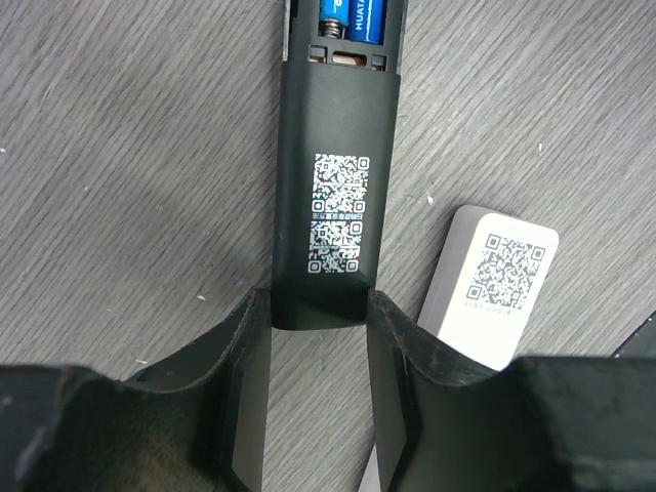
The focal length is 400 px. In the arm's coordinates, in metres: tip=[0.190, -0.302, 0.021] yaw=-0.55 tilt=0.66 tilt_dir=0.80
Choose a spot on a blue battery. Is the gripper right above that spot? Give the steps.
Blue battery: at (365, 19)
Where the gripper would land: (319, 297)
Gap right in the image: about 0.014 m
Gap up in the image: about 0.094 m
Image right, in the arm's axes = (cos(yaw), sin(yaw)) = (cos(-0.55), sin(-0.55)) = (0.853, -0.523)
Image up, in the arm's axes = (-sin(yaw), cos(yaw)) = (0.523, 0.853)
Move = gap right * image right + gap up * image up = 0.014 * (0.853, -0.523) + 0.094 * (0.523, 0.853) = (0.061, 0.073) m
Target = tip + move = (0.190, -0.302) + (0.061, 0.073) = (0.251, -0.229) m
Distance to move = sqrt(0.061^2 + 0.073^2) = 0.095 m
Lined up (within 0.02 m)? 0.095 >= 0.02, so no
